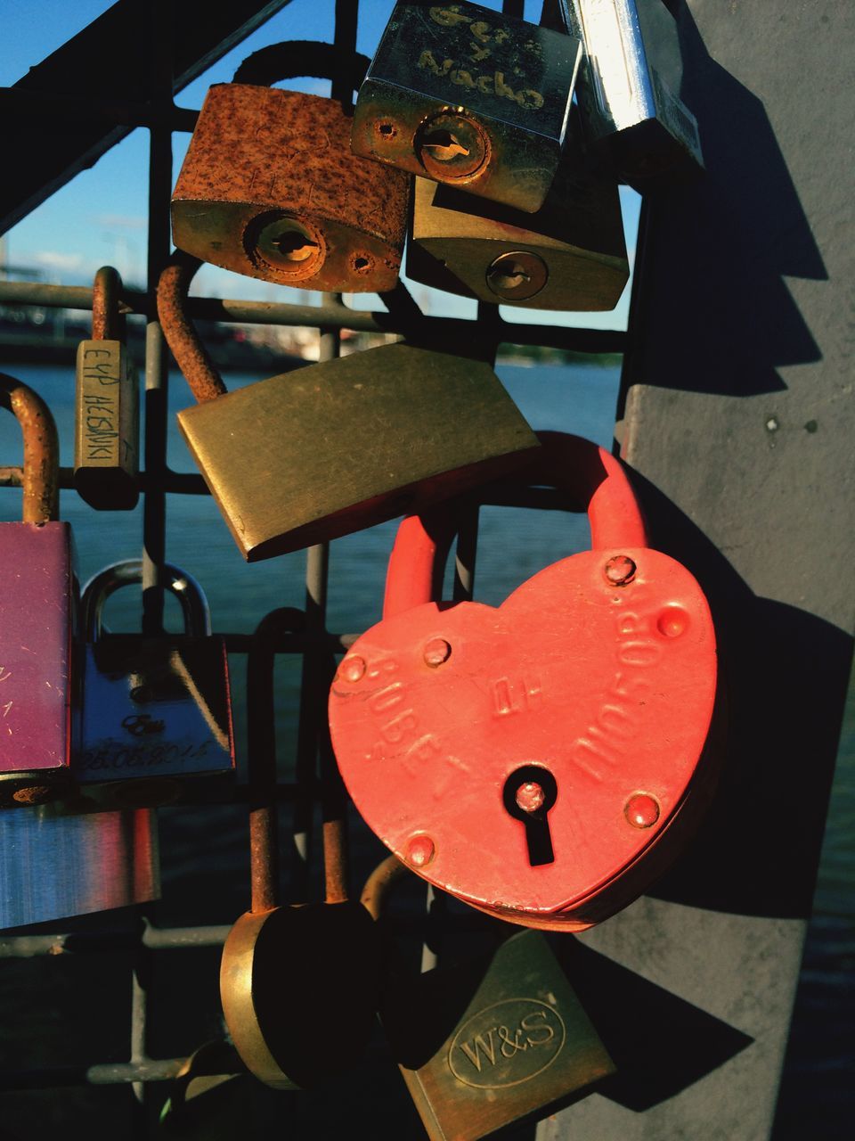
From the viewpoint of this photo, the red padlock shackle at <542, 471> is 0.317 meters away.
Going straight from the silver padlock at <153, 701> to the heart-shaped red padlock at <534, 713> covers 0.079 meters.
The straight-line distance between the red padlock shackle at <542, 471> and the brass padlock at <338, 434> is 0.055 meters.
